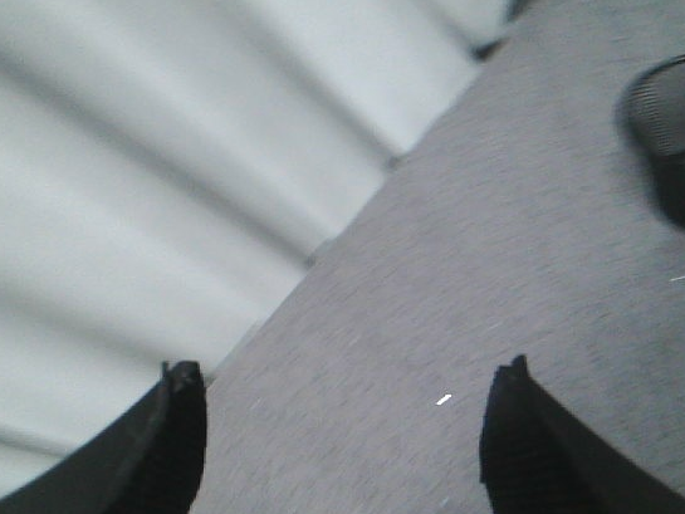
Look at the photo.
* **the point at (89, 421) depth (from camera):** 55.6 cm
* **nearer the camera, the point at (664, 510) or the point at (18, 157):** the point at (664, 510)
* **distance camera to the point at (338, 83):** 55.3 cm
* **viewer distance to the point at (208, 329):** 61.1 cm
* **lens-to-point at (426, 16) distance:** 55.6 cm
* **lens-to-point at (607, 489) distance:** 7.6 cm
* **real distance the point at (89, 421) to the point at (338, 83):** 37.1 cm
* **the point at (18, 157)–the point at (664, 510) distance:** 42.5 cm
